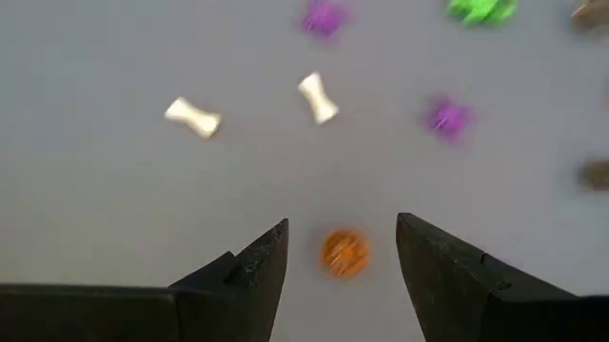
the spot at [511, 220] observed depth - 17.0 cm
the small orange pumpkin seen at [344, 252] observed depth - 15.0 cm
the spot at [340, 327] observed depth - 15.3 cm
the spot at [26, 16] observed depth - 15.7 cm
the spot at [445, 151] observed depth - 17.1 cm
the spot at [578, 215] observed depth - 17.5 cm
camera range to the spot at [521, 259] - 16.8 cm
